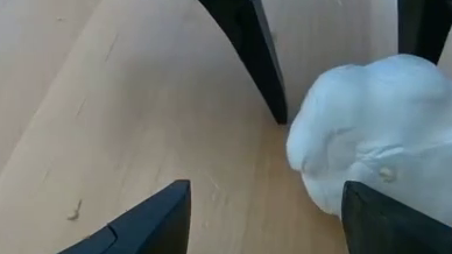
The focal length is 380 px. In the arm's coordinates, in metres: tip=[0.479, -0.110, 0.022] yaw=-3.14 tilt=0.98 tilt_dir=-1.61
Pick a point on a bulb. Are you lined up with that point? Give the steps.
Bulb: pixel (394, 138)
Where the gripper would land if lowered straight down: (248, 236)
Offset right in the image ≈ 0.035 m
Offset up in the image ≈ 0.010 m
Image right, in the arm's axes = (cos(yaw), sin(yaw)) = (cos(-3.14), sin(-3.14)) = (-1.000, -0.002)
Image up, in the arm's axes = (-sin(yaw), cos(yaw)) = (0.002, -1.000)
Move = offset right × image right + offset up × image up = 0.035 × (-1.000, -0.002) + 0.010 × (0.002, -1.000) = (-0.035, -0.010) m
Target = tip + move = (0.479, -0.110) + (-0.035, -0.010) = (0.444, -0.120) m
Distance to move = √((-0.035)² + (-0.010)²) = 0.036 m
Lined up (within 0.02 m)? 0.036 ≥ 0.02, so no
